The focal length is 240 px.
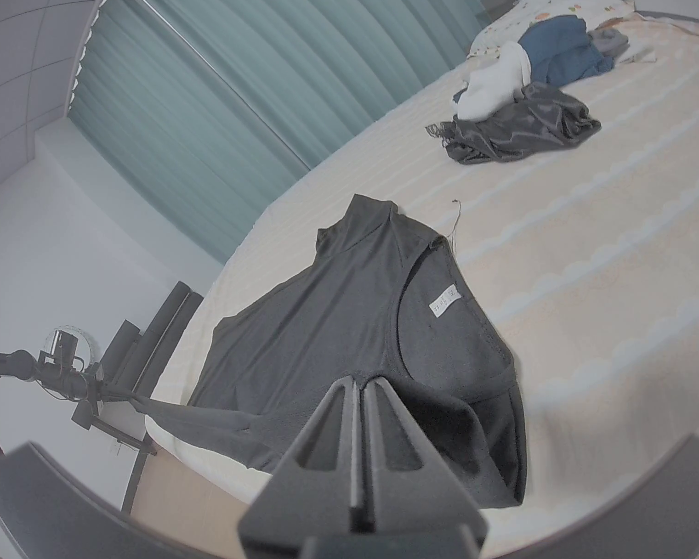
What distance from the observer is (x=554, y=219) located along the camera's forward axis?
179mm

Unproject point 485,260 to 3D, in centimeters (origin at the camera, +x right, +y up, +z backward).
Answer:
(13.5, 1.7, -21.5)

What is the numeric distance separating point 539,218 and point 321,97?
1.58 meters

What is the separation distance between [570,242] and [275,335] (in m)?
0.41

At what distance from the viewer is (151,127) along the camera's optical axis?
141.1 cm

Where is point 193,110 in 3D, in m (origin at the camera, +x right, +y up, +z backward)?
(-1.199, 1.242, -1.333)

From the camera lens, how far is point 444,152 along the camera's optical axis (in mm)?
398

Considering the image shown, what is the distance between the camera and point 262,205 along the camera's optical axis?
196.9 centimetres

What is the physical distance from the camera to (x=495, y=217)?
0.23 meters

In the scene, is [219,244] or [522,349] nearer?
[522,349]

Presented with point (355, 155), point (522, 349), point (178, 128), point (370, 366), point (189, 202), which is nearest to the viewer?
point (522, 349)

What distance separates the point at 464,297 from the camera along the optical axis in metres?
0.21

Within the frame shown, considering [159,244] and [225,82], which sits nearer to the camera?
[225,82]

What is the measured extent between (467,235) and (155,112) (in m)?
2.40

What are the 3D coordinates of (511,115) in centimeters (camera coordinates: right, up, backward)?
(22.2, 21.8, -23.8)

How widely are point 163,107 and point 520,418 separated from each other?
243.7 centimetres

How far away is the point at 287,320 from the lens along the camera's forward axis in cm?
39.0

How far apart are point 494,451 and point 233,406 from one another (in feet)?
1.21

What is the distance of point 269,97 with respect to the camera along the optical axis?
1.27 meters

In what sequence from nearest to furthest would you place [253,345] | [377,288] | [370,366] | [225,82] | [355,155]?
[370,366] < [377,288] < [253,345] < [355,155] < [225,82]

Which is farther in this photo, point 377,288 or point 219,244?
point 219,244

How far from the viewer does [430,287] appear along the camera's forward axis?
0.24 m

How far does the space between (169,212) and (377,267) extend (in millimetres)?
2683
